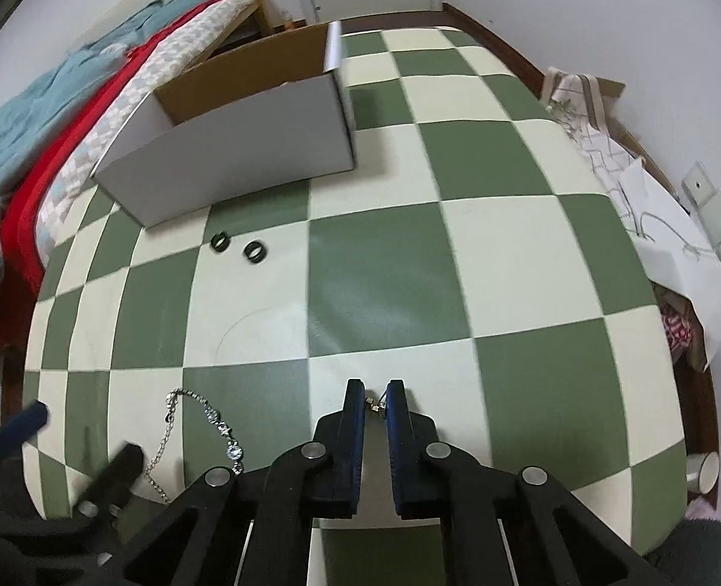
Which of the spot at pixel (x=455, y=196) and the spot at pixel (x=462, y=282) is the camera farther from?
The spot at pixel (x=455, y=196)

Is the spot at pixel (x=327, y=493) set back farther from the camera than the spot at pixel (x=222, y=301)? Return a boolean.
False

Could you tell me how far apart the spot at pixel (x=222, y=301) and the spot at pixel (x=327, y=493) really are, in mm?
128 mm

Camera-to-spot at pixel (x=308, y=219) range, in mm?
176 mm

For this image, determine the depth of the spot at pixel (x=168, y=189). Answer in mm.
176 mm

Find the depth of the spot at pixel (x=418, y=141). Answer in mm.
192 mm

In three-dimensional space, how far apart are the spot at pixel (x=462, y=282) and the spot at pixel (x=168, y=189), in mm?
195 mm

